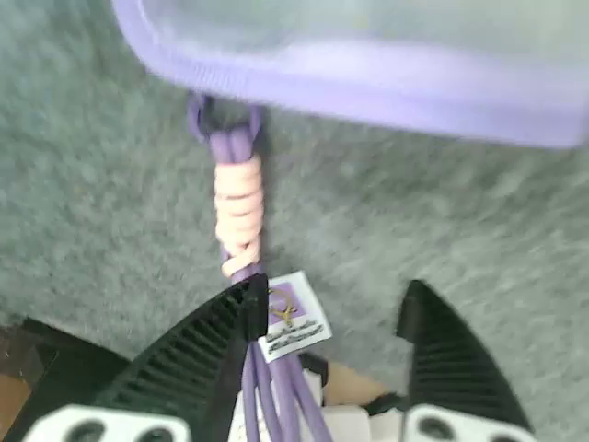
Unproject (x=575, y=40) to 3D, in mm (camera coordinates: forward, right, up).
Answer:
(128, 84, 56)

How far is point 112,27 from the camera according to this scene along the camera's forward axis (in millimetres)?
126

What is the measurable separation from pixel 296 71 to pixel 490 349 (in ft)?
0.489

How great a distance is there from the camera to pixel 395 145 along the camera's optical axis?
144mm

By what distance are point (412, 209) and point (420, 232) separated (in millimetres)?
11

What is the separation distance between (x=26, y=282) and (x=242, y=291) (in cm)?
10.7

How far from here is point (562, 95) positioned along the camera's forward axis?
134 millimetres

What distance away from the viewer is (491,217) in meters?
0.157

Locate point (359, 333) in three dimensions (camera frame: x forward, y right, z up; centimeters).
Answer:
(18.4, 2.5, -5.0)

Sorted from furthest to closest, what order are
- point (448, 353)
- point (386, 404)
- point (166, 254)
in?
point (386, 404) > point (166, 254) > point (448, 353)

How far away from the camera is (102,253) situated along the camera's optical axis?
0.163 metres

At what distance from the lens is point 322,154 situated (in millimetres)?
145

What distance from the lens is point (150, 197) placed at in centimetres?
15.2

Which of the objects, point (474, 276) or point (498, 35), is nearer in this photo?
point (498, 35)

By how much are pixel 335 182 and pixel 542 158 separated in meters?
0.073

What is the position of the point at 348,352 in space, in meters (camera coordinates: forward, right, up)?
(0.190, 0.020, -0.060)

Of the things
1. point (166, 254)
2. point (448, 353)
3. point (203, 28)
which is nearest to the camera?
point (448, 353)

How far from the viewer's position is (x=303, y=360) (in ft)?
0.621

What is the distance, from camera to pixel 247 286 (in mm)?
124

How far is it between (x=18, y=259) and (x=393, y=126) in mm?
152

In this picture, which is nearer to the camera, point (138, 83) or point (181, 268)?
point (138, 83)

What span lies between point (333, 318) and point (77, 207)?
11.0 cm
